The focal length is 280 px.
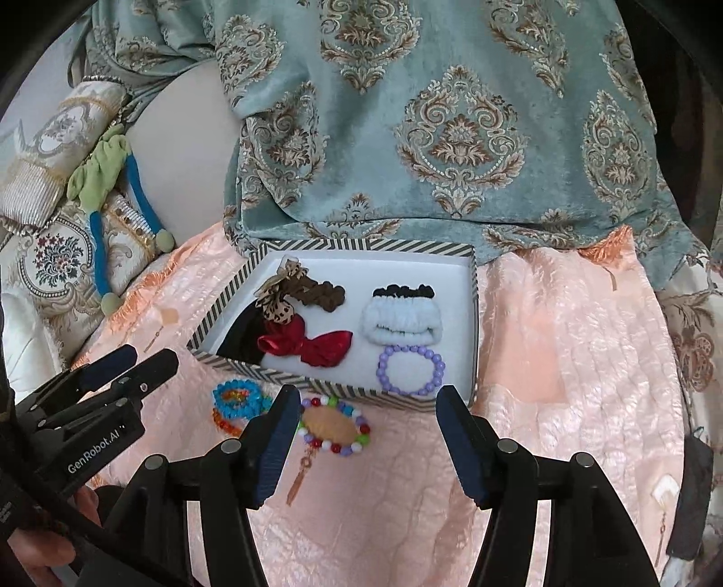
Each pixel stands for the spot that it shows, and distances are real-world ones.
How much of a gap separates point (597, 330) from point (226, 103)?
0.77 metres

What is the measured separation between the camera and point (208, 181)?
0.56 m

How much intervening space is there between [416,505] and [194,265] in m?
0.56

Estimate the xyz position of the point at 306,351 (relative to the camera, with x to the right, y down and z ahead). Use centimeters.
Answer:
(-6.0, 3.3, 28.5)

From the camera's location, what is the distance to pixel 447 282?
1.145 ft

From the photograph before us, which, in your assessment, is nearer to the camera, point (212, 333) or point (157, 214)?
point (212, 333)

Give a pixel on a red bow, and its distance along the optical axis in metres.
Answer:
[312, 346], 0.290 metres

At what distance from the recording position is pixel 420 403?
0.22 m

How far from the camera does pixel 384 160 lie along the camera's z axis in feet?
1.32

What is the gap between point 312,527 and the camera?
0.18 m

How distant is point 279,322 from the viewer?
30.8 centimetres

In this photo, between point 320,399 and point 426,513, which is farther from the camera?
point 320,399

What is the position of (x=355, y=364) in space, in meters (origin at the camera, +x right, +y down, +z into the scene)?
(-0.009, 0.046, 0.288)

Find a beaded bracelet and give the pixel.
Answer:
(335,429)

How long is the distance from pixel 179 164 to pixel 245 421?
0.69 m

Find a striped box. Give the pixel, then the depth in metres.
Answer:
[301, 378], 0.246 metres

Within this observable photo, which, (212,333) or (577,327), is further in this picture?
(212,333)

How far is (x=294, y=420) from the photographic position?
0.10 m

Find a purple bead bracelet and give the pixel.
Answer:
(410, 368)

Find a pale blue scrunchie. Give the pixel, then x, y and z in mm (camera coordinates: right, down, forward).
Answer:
(400, 319), at (36, -2, 276)

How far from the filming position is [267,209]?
19.38 inches

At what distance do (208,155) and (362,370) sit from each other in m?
0.62
